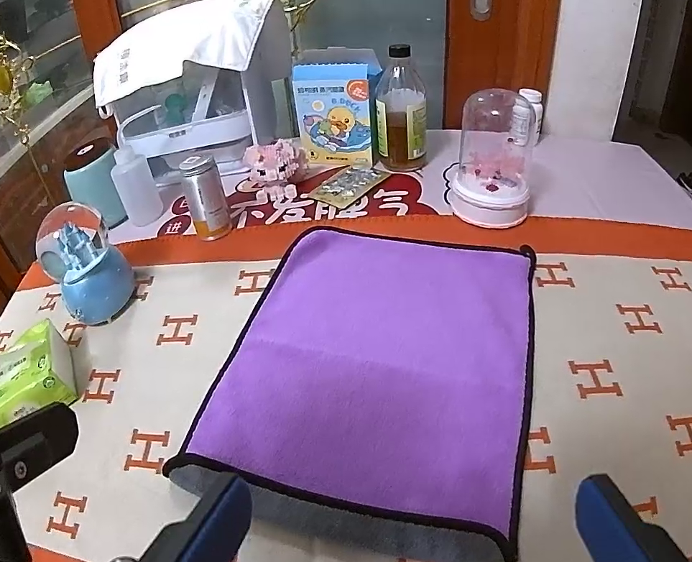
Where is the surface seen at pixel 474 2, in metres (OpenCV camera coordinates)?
(0.197, -0.499, 0.636)

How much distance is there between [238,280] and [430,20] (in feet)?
1.862

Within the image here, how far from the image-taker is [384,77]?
59.1 cm

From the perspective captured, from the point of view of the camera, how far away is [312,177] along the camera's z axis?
681 mm

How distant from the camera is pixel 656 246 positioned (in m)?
0.497

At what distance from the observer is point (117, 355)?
459 mm

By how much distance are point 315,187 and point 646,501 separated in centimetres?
58.7

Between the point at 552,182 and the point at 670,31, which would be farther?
the point at 670,31

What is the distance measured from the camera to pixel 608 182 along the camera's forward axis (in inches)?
24.41

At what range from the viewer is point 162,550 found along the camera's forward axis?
0.079 meters

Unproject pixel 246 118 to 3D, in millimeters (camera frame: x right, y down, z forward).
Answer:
(-161, -258, 649)

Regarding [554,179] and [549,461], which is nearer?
[549,461]

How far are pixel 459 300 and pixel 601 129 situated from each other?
0.594 metres

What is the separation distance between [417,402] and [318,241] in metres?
0.244

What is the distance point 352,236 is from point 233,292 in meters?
0.159

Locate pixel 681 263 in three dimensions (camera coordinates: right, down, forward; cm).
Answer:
(44.6, -4.3, 46.9)

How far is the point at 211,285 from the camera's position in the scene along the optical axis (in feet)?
1.712

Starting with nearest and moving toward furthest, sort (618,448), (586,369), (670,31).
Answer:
(618,448), (586,369), (670,31)

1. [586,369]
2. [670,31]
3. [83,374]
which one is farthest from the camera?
[670,31]

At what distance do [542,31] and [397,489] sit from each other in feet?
2.469

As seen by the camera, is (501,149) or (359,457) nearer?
(359,457)

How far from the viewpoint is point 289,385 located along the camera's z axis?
15.57 inches

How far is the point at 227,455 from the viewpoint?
0.350 meters
